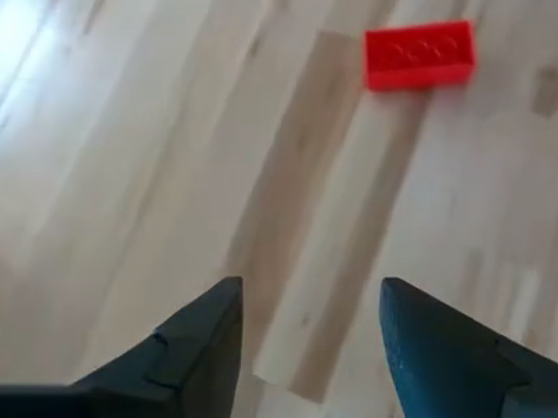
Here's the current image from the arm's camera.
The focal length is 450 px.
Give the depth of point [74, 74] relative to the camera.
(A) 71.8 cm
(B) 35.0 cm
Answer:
(B)
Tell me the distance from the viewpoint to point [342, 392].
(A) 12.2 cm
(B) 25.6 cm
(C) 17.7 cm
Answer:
(B)
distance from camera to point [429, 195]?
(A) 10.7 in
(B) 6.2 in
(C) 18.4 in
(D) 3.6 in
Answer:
(A)
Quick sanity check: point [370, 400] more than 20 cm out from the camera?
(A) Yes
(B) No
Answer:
(A)
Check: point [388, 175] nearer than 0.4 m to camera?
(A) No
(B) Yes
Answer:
(B)
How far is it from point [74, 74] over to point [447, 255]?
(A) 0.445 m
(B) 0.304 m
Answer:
(B)
